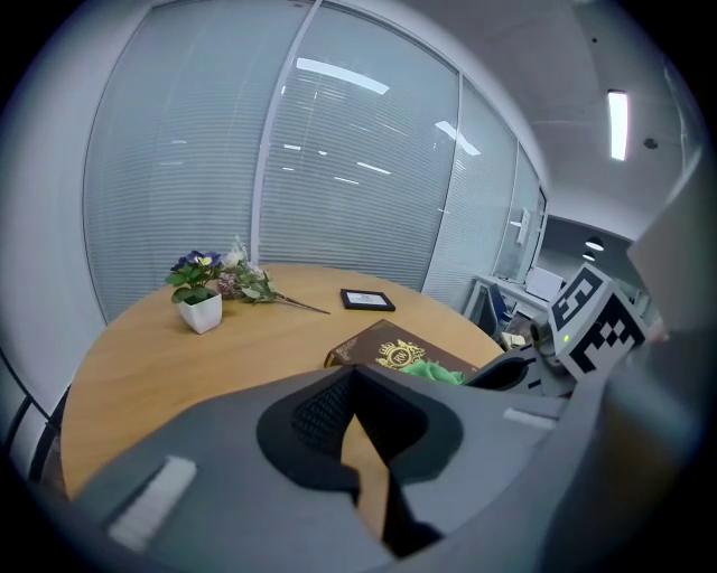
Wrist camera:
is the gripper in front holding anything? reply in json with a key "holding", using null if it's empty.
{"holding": null}
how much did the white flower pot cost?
i can't tell the pot's price from a photo.
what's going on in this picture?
a gripper is reaching over a round wooden table in an office, with a potted plant, some loose flowers, a small black frame, and a brown book-like box with green fabric by it.
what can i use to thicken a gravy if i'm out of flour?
cornstarch mixed with cold water
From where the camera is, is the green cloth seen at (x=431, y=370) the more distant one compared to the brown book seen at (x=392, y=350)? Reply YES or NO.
NO
